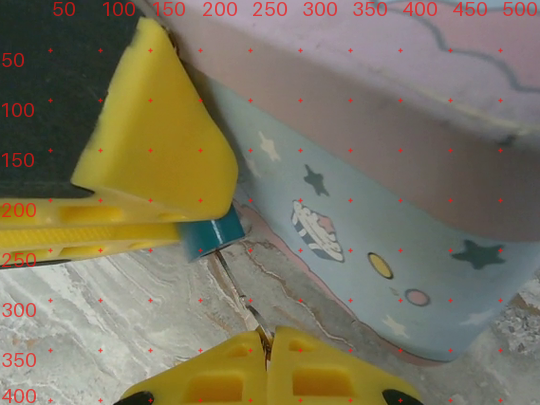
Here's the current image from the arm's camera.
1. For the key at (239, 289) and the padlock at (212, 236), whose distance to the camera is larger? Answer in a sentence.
Of the key at (239, 289) and the padlock at (212, 236), the one with the larger depth is the key.
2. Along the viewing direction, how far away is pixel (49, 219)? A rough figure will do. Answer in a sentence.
The camera is separated from pixel (49, 219) by 64 mm.
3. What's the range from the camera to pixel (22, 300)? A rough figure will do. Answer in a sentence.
Seen from the camera, pixel (22, 300) lies at a depth of 163 mm.
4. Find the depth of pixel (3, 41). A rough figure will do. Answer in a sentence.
Relative to the camera, pixel (3, 41) sits at a depth of 51 mm.
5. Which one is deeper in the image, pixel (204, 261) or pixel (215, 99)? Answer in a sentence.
Comparing how far pixel (215, 99) and pixel (204, 261) are from the camera, the farther is pixel (204, 261).
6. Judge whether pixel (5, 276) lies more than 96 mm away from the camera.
yes
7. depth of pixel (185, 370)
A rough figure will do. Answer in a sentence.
The range from the camera to pixel (185, 370) is 71 mm.
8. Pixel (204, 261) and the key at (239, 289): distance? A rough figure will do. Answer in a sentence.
The distance of pixel (204, 261) from the key at (239, 289) is about 21 mm.
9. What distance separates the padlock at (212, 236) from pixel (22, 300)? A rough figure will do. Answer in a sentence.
The distance separating the padlock at (212, 236) and pixel (22, 300) is roughly 128 mm.
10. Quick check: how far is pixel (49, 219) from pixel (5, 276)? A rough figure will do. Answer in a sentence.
From pixel (49, 219) to pixel (5, 276) it is 139 mm.
